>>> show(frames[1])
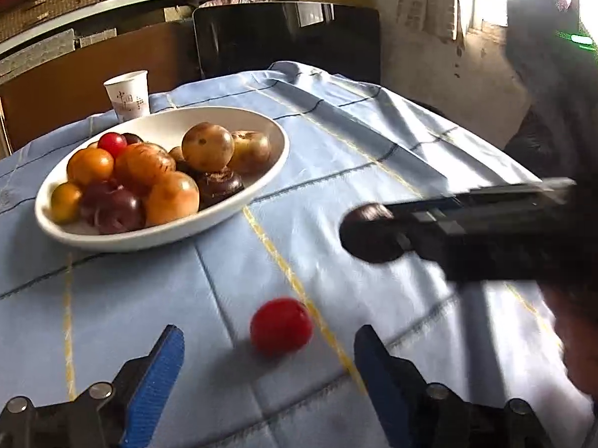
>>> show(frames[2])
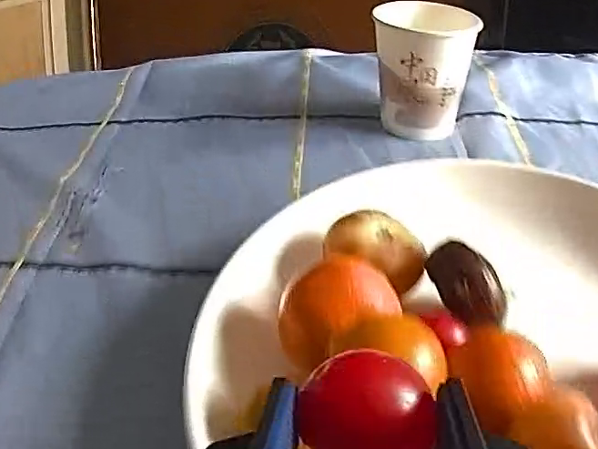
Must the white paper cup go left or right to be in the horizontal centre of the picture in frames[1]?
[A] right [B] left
[A] right
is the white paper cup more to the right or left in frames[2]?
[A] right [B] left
[A] right
